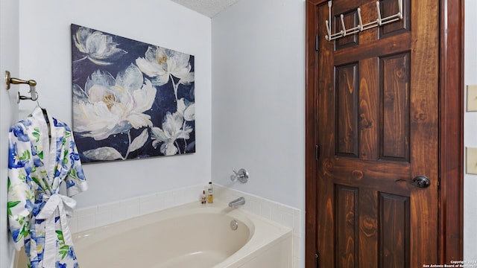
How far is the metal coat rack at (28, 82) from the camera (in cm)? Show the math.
Edge pixels: (5, 83), (36, 83)
Actual size ~ 11.1 cm
Size in the image = 36 - 5 = 31 px
Focal length ~ 230 px
Depth = focal length * actual size / size in the image = 230 * 11.1 / 31 = 82.4 cm
